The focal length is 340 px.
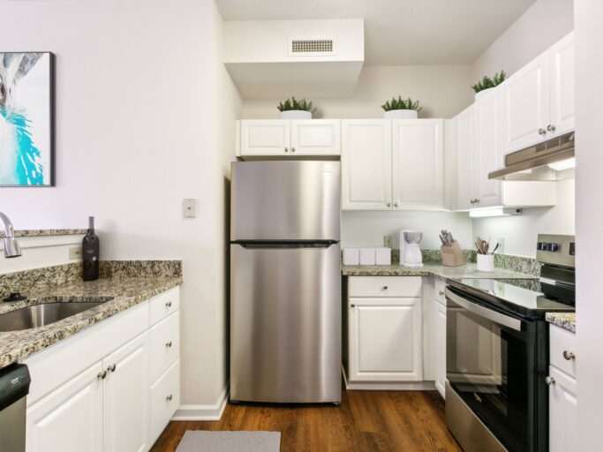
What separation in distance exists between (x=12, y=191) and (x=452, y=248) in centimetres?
307

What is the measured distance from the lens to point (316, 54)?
7.93ft

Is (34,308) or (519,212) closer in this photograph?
(34,308)

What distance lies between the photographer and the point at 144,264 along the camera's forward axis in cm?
209

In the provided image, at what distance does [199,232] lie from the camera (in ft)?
6.89

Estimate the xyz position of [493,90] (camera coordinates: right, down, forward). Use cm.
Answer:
(123, -87, 221)

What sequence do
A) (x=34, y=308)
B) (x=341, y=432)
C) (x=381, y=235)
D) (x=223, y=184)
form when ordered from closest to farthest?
(x=34, y=308)
(x=341, y=432)
(x=223, y=184)
(x=381, y=235)

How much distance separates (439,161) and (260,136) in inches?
57.1

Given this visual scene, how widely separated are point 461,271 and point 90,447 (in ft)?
7.52

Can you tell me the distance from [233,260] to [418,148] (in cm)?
170

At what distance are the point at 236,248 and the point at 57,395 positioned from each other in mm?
1304

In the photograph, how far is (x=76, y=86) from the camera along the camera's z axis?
2.09 m

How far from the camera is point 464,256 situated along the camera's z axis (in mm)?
2994

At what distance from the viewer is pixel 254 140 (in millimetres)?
2735

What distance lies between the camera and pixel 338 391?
2232 millimetres

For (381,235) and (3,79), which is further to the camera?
(381,235)

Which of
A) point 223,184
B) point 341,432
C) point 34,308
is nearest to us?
point 34,308

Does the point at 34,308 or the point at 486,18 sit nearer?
the point at 34,308

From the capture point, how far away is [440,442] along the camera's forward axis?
1.88 meters

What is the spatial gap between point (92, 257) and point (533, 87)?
2605 mm

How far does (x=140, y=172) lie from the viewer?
210 cm

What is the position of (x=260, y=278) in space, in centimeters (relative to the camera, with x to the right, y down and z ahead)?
(-27, 34, 222)

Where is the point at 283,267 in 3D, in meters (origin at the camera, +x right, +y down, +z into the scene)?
(-0.12, 0.27, 2.22)
